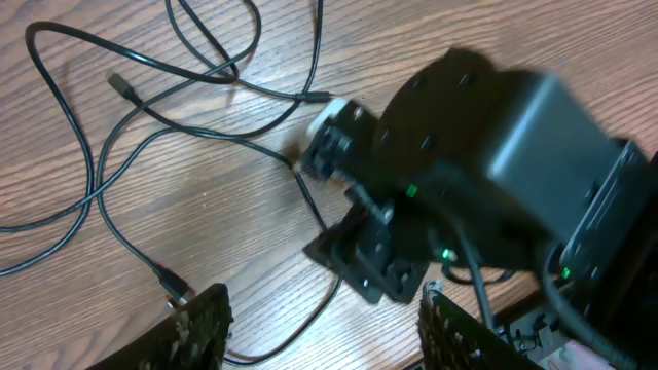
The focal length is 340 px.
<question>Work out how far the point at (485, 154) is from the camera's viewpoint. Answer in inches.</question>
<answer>3.9 in</answer>
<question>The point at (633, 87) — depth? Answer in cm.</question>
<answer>43.9 cm</answer>
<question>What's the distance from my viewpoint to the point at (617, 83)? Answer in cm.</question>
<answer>43.1 cm</answer>
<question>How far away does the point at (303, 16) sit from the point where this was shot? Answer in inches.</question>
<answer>12.8 in</answer>
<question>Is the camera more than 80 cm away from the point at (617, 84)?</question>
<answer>nope</answer>
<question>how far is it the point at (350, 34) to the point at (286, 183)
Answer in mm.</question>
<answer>165 mm</answer>
